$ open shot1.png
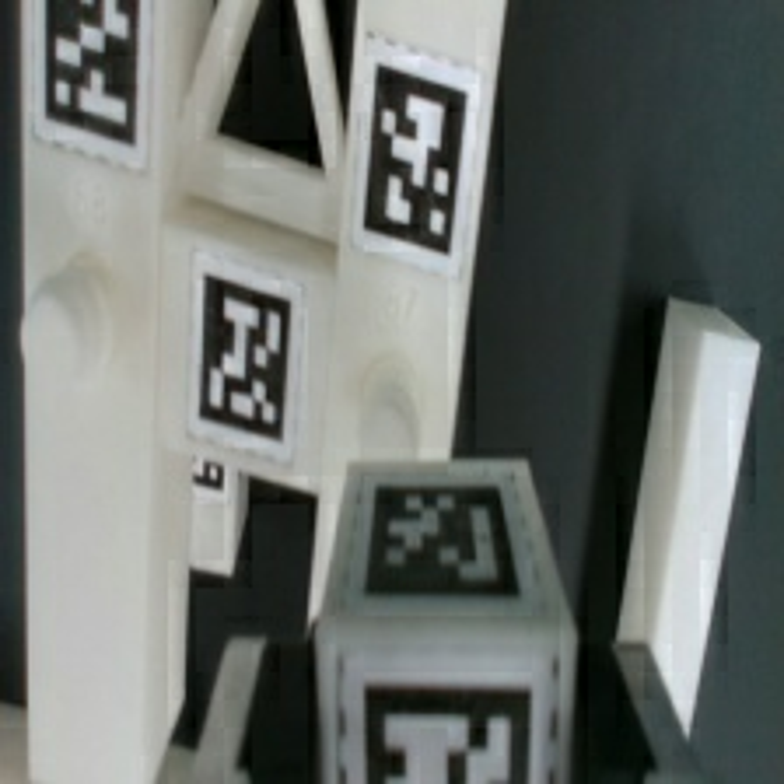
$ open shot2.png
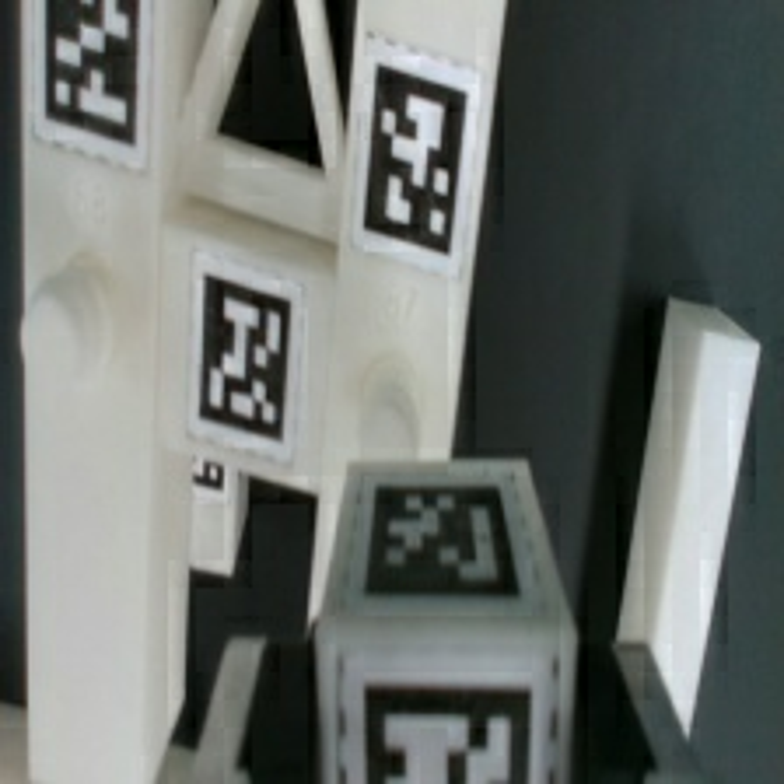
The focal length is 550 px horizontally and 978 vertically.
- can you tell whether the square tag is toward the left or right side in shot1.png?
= left
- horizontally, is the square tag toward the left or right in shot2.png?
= left
